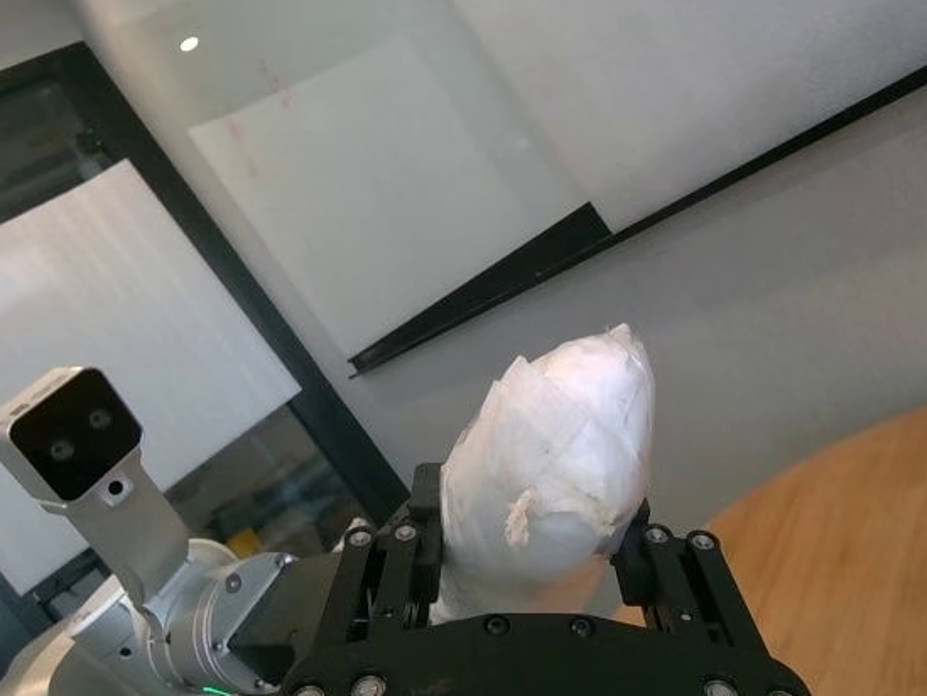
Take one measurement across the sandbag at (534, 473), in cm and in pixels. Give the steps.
Physical span: about 4.8 cm
Edge pixels: (443, 468), (649, 481)
Span in pixels = sqrt((649 - 443)^2 + (481 - 468)^2) = 206 px
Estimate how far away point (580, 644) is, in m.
0.103
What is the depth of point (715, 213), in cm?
64.6
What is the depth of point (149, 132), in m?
2.161
